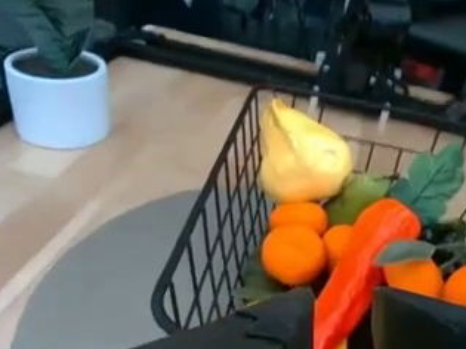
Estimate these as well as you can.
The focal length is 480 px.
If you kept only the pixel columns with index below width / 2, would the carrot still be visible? No.
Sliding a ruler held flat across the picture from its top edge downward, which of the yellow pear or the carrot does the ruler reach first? The yellow pear.
